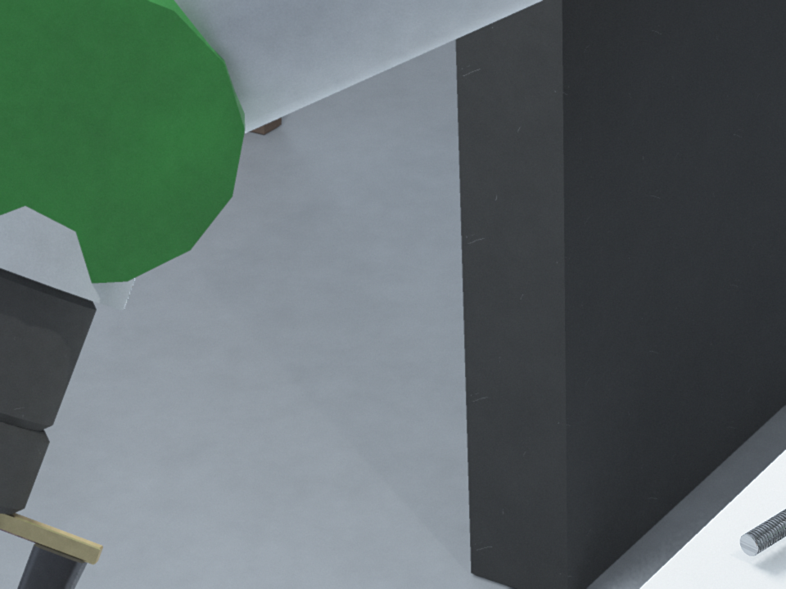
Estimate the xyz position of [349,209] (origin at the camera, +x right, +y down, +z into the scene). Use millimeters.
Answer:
(-57, -112, 3433)

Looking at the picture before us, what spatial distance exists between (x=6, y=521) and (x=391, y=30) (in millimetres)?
209

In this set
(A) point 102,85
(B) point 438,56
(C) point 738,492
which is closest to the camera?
(A) point 102,85

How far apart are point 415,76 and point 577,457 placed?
4.617ft

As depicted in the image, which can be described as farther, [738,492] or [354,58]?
[738,492]

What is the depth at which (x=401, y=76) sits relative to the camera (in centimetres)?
383.8

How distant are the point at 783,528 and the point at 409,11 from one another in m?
0.558

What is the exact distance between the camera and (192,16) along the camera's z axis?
0.810 m

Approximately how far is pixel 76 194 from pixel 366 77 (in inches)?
3.92

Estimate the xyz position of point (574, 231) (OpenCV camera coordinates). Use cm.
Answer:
(16.7, -5.8, 240.8)

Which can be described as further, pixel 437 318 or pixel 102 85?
pixel 437 318

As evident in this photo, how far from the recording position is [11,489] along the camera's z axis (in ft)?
2.793

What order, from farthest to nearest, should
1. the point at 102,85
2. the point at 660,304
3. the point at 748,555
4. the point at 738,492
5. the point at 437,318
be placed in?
the point at 437,318 > the point at 738,492 > the point at 660,304 > the point at 748,555 > the point at 102,85

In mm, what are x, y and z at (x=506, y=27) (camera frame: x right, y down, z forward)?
(101, -239, 2337)

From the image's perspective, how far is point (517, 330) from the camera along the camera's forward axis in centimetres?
247.1

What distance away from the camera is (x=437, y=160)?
3561mm

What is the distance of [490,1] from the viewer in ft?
2.618

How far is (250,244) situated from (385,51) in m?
2.541

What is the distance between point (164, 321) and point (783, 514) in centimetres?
193.6

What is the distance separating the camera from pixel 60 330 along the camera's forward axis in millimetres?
850

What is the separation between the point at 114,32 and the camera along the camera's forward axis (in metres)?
0.804

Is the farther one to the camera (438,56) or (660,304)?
(438,56)

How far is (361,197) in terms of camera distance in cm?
346.3
